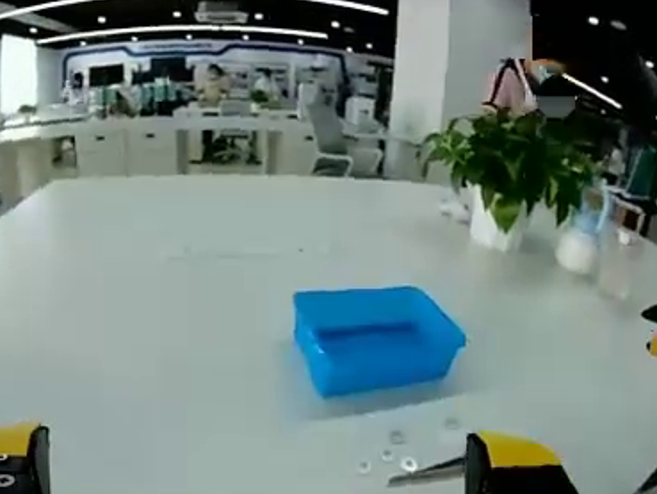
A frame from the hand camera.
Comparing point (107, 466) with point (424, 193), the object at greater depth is point (424, 193).
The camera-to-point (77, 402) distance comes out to 10.9 in.
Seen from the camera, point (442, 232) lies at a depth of 33.8 in.
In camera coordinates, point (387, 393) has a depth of 14.4 in.
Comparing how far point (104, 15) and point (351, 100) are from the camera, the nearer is point (351, 100).
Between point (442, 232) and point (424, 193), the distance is 13.8 in.
